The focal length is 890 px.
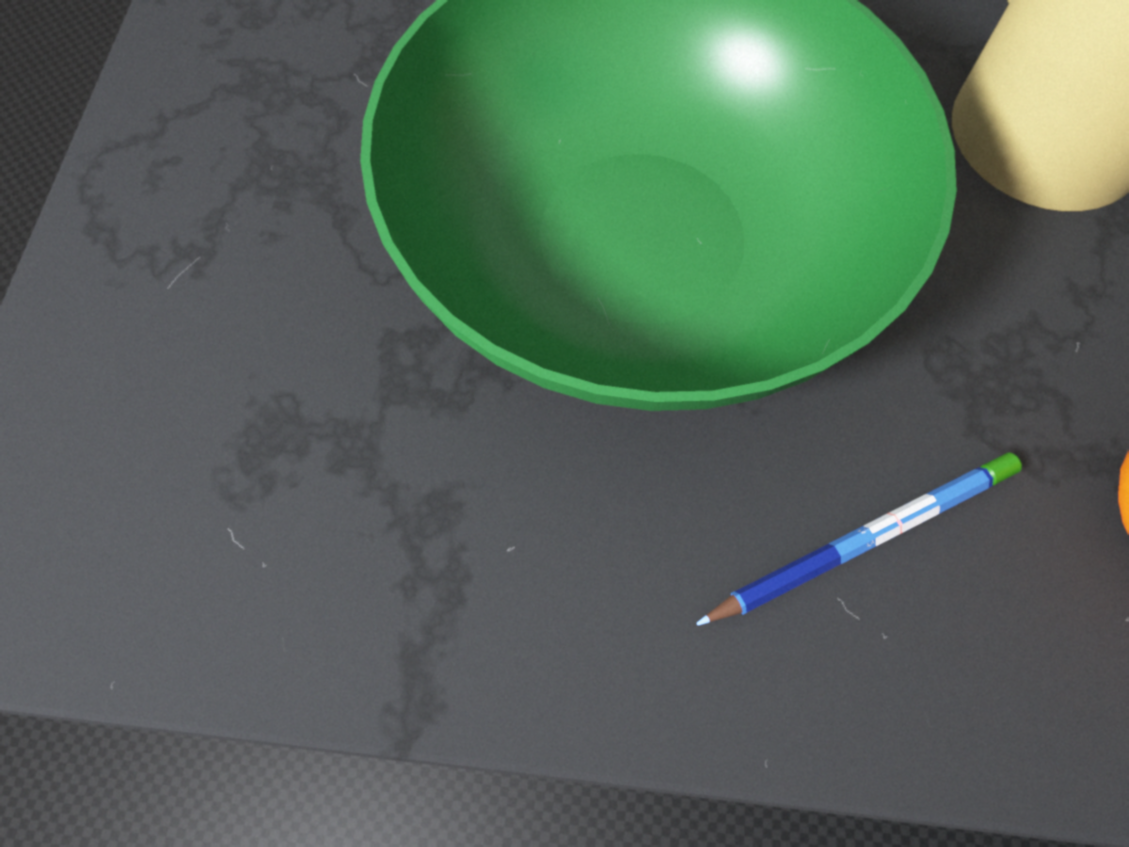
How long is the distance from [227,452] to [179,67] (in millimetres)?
182

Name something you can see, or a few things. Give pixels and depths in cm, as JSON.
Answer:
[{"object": "pencil", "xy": [865, 537], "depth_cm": 28.9}]

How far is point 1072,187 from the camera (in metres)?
0.340

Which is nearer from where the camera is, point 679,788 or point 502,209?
point 679,788

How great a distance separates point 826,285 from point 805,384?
0.036m

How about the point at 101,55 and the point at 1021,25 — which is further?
the point at 101,55

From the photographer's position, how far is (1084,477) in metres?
0.306

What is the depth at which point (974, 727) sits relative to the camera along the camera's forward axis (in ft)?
0.893

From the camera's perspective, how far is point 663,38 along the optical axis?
1.151ft

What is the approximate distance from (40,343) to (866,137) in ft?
1.015

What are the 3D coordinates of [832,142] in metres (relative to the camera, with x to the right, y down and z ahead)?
(0.101, -0.106, 0.334)

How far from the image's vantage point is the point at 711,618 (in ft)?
0.917

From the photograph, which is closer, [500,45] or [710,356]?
[710,356]

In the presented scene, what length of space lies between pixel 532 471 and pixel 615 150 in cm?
14.0

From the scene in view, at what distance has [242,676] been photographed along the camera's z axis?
0.275 meters

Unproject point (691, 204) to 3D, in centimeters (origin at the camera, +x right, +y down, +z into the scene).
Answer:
(4.9, -8.5, 34.6)

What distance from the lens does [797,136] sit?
0.342 metres

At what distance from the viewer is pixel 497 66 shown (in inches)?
13.35
